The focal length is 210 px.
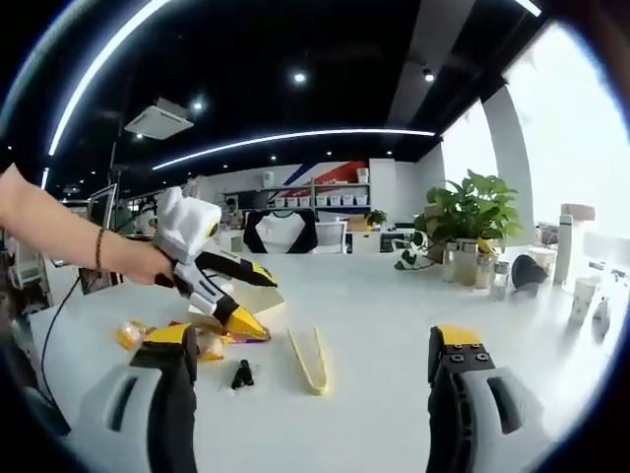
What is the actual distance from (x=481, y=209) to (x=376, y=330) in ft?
1.568

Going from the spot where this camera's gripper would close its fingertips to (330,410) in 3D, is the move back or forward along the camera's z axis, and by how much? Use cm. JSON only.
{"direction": "forward", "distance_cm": 2.9}

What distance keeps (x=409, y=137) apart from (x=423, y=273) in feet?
14.387

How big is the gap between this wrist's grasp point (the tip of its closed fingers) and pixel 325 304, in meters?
0.340

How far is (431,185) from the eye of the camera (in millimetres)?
4007

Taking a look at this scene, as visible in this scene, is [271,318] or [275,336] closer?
[275,336]

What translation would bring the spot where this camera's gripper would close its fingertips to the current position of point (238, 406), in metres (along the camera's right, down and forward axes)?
(-0.090, 0.128, 0.026)

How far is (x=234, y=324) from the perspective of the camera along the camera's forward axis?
0.714ft

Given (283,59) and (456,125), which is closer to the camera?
(283,59)

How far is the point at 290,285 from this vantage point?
59.7 cm

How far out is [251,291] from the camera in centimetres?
48.7

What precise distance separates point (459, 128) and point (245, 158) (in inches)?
199.03

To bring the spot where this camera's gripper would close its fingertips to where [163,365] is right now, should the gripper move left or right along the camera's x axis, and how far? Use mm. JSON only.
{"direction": "left", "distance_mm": 72}

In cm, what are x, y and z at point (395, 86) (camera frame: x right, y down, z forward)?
(114.5, -205.8, 215.3)

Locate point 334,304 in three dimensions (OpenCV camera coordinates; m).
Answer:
(0.049, 0.158, 0.450)

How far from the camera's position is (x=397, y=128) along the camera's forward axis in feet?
11.063

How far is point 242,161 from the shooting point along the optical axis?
524.7 centimetres

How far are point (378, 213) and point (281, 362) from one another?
300.1cm

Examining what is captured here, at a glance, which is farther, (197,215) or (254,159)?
(254,159)

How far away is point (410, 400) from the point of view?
5.97 inches

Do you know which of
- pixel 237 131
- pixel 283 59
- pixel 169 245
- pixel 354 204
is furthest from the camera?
pixel 354 204

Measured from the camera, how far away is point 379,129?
3303 mm

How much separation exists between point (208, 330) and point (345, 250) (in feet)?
7.704

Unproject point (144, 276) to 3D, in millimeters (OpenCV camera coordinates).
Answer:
(-210, 52, 192)

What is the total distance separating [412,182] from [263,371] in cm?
533.9

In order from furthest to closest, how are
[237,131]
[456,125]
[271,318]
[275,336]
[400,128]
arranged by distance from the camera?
[237,131] > [400,128] > [456,125] > [271,318] > [275,336]

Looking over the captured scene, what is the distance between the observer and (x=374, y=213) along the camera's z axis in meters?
3.030
